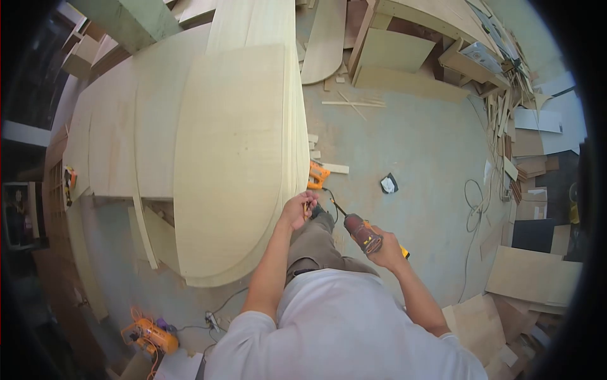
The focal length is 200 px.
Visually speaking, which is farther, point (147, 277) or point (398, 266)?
point (147, 277)

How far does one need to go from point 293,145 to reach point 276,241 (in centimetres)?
44.6

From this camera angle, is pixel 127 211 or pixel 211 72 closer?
pixel 211 72

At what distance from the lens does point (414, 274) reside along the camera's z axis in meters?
0.38

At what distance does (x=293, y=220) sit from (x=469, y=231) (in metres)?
2.02

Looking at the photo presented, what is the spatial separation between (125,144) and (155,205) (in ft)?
2.08

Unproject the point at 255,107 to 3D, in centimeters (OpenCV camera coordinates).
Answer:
(-18.0, -36.6, 81.8)

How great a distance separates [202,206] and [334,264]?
1.993 ft

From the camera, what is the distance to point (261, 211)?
2.609 feet

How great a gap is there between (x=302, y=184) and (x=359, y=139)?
0.78 metres

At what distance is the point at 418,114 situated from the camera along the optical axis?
1.37m

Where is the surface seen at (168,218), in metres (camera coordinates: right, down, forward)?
(-1.044, 0.255, 1.348)

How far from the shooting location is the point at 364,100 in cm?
137.1

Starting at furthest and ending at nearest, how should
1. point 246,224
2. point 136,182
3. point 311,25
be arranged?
point 311,25 → point 136,182 → point 246,224

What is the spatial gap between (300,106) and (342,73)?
0.83 meters

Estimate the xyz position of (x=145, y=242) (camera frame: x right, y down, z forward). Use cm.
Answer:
(-86.9, 31.9, 84.7)

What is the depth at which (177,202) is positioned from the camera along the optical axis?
2.658ft

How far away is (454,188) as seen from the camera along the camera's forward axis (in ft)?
4.57

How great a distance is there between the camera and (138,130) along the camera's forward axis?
88.2cm

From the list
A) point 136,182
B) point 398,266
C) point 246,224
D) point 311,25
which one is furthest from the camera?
point 311,25

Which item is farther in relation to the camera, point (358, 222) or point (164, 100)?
point (164, 100)

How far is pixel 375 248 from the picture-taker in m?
0.41

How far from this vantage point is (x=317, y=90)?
1.37 m
